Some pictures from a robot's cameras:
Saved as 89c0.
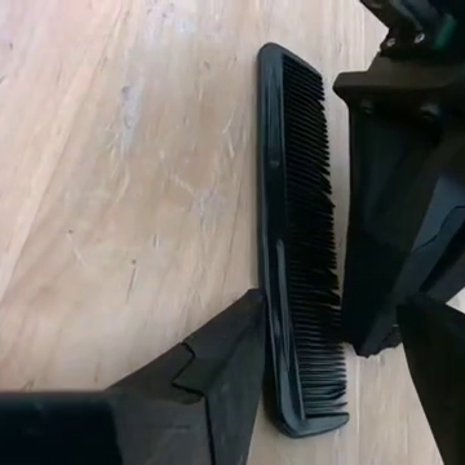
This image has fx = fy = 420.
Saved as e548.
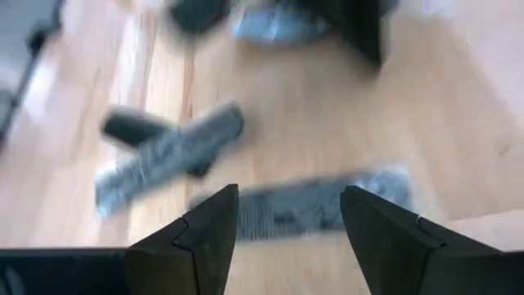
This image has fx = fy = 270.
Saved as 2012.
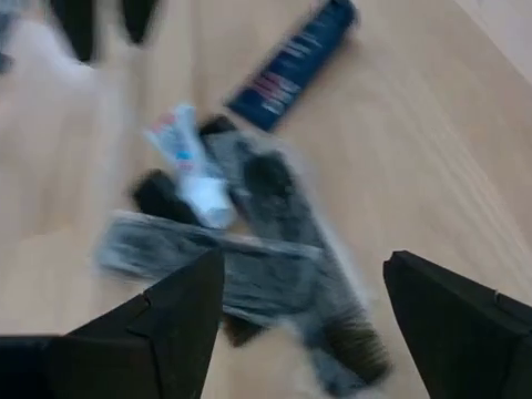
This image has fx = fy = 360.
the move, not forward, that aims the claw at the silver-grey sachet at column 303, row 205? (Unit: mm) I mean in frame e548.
Right by 12 mm, then down by 28 mm.
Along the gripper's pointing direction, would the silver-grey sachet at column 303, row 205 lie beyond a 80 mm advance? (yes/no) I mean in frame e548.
No.
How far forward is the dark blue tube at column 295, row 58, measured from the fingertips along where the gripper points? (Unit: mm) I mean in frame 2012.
154 mm.
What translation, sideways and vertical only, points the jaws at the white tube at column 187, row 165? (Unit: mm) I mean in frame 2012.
Left by 57 mm, then up by 3 mm.
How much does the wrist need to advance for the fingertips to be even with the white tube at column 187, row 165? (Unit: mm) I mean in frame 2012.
104 mm.
